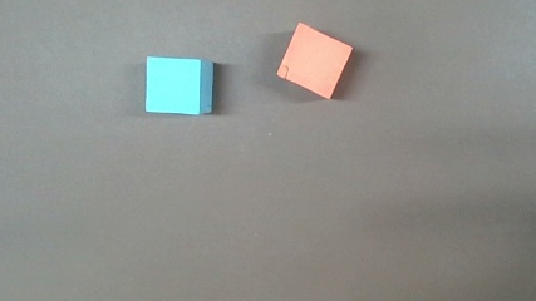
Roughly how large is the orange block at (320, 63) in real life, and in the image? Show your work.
True span ≈ 6.1 cm
Edge pixels: (288, 48), (340, 72)
Apparent span = √((340 − 288)² + (72 − 48)²) = 57 px
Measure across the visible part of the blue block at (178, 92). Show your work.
True span ≈ 5.7 cm
Edge pixels: (178, 113), (180, 59)
Apparent span = √((180 − 178)² + (113 − 59)²) = 54 px
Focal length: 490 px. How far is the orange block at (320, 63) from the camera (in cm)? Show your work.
Distance = focal length × true span / apparent span = 490 × 6.1 / 57 = 52.4 cm
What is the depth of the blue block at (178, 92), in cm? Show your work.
Distance = focal length × true span / apparent span = 490 × 5.7 / 54 = 51.7 cm
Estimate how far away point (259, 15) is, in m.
0.566
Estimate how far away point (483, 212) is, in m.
0.594
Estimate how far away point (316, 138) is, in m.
0.587
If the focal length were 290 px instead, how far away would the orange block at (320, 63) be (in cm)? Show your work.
Distance = focal length × true span / apparent span = 290 × 6.1 / 57 = 31.0 cm
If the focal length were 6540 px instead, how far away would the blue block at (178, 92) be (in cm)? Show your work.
Distance = focal length × true span / apparent span = 6540 × 5.7 / 54 = 690.3 cm
